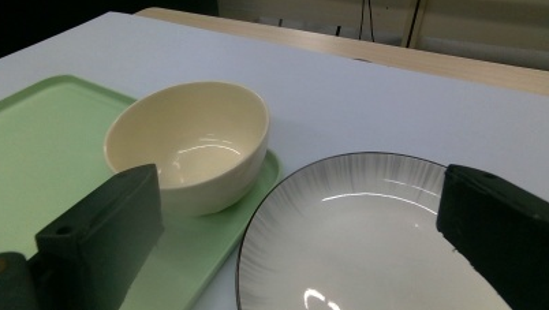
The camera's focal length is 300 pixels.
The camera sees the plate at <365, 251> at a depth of 200 millimetres.
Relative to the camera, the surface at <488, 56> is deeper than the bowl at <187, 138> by 1006 millimetres.
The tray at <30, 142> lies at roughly 316 millimetres from the camera.
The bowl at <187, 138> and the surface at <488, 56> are 1481 millimetres apart.
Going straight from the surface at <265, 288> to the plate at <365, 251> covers 72 millimetres.
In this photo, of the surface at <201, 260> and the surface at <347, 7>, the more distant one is the surface at <347, 7>.
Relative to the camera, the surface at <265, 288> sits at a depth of 176 millimetres.
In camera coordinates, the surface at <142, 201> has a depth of 76 millimetres.
